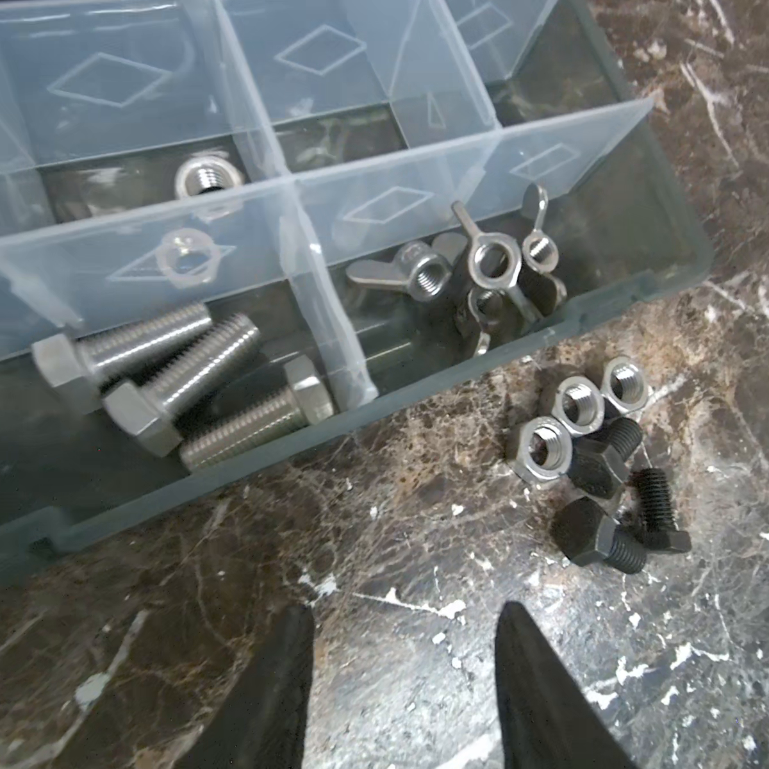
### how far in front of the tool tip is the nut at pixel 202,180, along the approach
11.8 cm

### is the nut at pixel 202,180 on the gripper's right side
no

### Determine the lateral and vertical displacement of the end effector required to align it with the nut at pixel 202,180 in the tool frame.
7.5 cm to the left and 7.8 cm up

